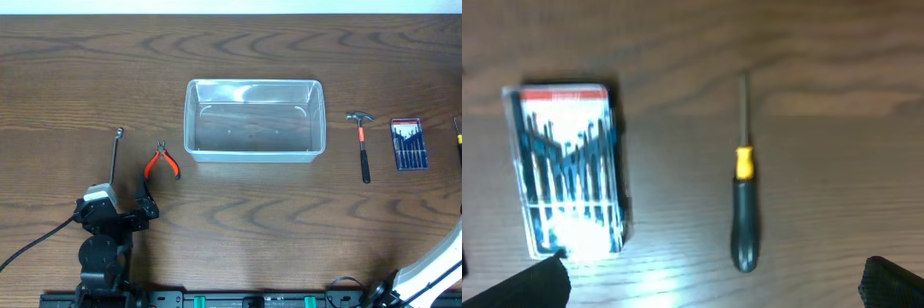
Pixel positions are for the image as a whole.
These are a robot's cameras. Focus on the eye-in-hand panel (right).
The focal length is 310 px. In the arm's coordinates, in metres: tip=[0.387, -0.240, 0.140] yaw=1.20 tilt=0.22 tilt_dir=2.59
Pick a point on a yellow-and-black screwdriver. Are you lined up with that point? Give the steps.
Yellow-and-black screwdriver: at (742, 208)
Spot straight below the gripper: (705, 173)
Offset right in the picture ≈ 0.028 m
Offset up in the picture ≈ -0.025 m
Picture right, in the arm's axes = (cos(yaw), sin(yaw)) = (cos(1.20), sin(1.20)) = (0.362, 0.932)
Picture up, in the arm's axes = (-sin(yaw), cos(yaw)) = (-0.932, 0.362)
Move = offset right · picture right + offset up · picture up = 0.028 · (0.362, 0.932) + (-0.025) · (-0.932, 0.362) = (0.033, 0.017) m
Goal = tip + move = (0.387, -0.240) + (0.033, 0.017) = (0.420, -0.223) m
Length of the move = √(0.033² + 0.017²) = 0.037 m
Lined up (within 0.02 m)? 0.037 ≥ 0.02, so no
